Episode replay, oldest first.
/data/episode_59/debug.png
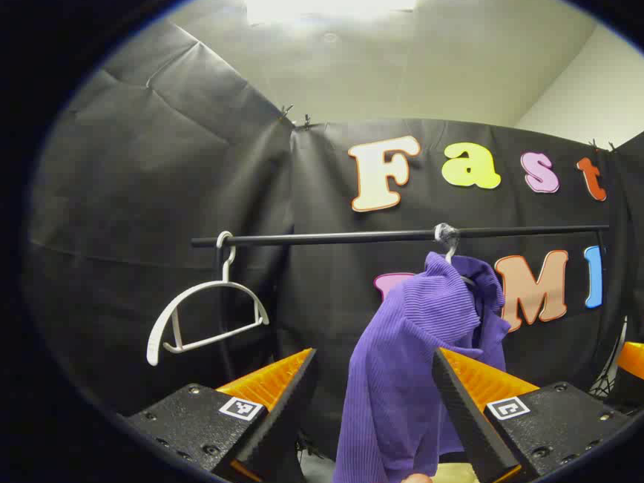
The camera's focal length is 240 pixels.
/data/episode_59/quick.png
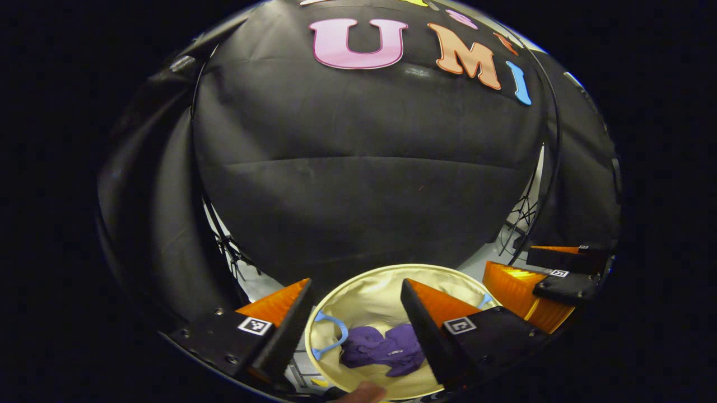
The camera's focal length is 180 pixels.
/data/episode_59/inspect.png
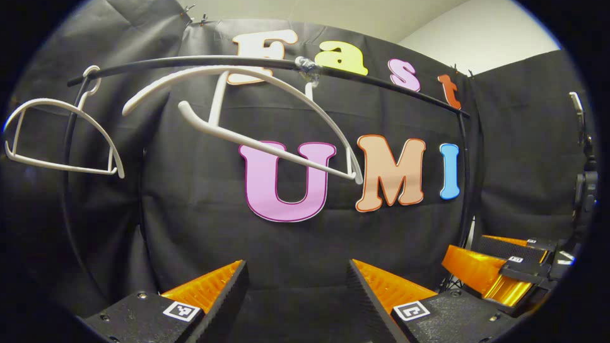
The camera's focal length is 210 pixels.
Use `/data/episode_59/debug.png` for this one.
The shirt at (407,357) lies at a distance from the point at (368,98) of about 219.0 cm.
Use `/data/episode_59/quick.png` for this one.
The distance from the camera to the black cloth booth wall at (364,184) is 46.3 cm.
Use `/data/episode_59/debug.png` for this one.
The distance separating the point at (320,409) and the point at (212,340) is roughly 55.0 cm.
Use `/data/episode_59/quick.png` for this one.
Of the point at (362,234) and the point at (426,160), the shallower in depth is the point at (426,160).
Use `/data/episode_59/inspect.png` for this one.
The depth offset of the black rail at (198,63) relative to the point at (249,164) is -38.3 cm.
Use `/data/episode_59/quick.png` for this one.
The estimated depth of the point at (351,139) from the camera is 41.2 cm.
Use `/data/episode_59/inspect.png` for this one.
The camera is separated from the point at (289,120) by 62.4 cm.
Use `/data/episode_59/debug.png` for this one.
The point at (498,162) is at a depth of 66.5 cm.
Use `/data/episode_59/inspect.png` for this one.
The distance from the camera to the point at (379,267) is 63.7 cm.
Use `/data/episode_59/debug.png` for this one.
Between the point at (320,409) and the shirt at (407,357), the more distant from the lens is the point at (320,409).
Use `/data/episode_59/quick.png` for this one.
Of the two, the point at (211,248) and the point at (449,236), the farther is the point at (449,236).
